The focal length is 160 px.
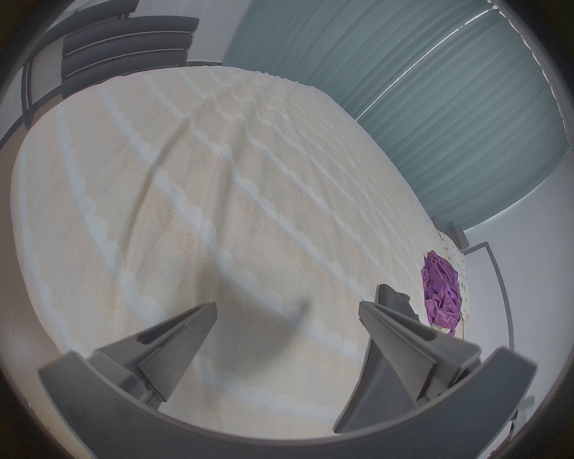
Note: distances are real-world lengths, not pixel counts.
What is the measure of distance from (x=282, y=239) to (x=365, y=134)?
1059 mm

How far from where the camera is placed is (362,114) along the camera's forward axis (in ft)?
3.544

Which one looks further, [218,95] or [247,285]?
[218,95]

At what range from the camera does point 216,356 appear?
0.085 m

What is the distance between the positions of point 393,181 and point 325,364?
0.781 metres

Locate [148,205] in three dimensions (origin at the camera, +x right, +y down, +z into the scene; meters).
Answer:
(-0.115, -0.020, 0.102)

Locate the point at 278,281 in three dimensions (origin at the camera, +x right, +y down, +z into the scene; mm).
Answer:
(-8, 48, 140)

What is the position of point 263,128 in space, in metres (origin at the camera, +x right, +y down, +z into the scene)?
(-0.039, -0.174, 0.234)

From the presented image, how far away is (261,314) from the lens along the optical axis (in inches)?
4.67

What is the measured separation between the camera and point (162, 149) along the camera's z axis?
124mm

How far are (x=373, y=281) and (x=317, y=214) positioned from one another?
0.462 ft

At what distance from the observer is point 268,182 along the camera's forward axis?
185 mm

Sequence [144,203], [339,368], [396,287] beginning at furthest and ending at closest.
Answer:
[396,287]
[339,368]
[144,203]

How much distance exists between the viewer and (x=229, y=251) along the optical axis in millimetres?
127

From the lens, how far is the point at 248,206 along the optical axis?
15.6cm

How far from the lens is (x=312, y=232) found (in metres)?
0.190

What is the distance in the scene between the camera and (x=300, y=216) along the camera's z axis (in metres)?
0.190

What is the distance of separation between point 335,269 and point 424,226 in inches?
34.64

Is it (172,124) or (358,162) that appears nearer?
(172,124)

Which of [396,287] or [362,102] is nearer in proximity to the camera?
[396,287]

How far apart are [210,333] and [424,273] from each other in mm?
564

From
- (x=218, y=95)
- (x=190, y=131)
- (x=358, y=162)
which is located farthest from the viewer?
(x=358, y=162)

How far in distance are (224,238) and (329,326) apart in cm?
13.9
